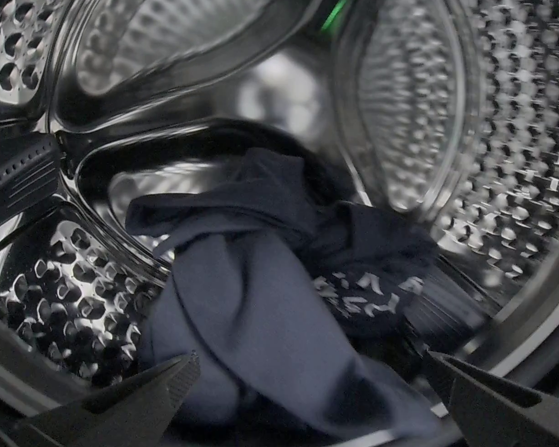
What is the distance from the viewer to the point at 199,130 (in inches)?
8.23

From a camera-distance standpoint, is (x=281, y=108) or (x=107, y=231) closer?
(x=281, y=108)

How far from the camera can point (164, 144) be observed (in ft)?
0.70

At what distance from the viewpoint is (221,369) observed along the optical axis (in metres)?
0.10

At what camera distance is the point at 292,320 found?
0.364 ft

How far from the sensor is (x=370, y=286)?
17.9cm

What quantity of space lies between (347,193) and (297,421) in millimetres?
215

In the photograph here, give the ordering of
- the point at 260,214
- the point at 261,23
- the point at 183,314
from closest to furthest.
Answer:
the point at 183,314
the point at 260,214
the point at 261,23

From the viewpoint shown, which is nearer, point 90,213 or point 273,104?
point 273,104

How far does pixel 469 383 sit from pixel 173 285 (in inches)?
5.66

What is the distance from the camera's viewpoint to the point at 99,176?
0.743ft

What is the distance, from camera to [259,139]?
0.22 metres

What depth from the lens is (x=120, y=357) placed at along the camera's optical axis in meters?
0.17

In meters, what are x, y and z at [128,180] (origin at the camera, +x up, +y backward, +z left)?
(0.048, -0.236, 0.166)

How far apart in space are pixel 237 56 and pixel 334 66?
86 mm

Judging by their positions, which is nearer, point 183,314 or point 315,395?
point 315,395

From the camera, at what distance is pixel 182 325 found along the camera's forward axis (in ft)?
0.38

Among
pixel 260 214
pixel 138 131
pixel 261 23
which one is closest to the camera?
pixel 260 214

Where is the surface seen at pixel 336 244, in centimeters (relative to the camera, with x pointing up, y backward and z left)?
(-1.7, -18.3, -4.5)

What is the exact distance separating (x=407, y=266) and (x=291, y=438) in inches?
6.46

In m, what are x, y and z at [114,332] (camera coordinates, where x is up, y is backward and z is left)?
(-0.100, -0.187, 0.159)

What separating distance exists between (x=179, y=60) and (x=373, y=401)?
28.4 centimetres

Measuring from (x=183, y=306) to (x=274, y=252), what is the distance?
0.190 ft
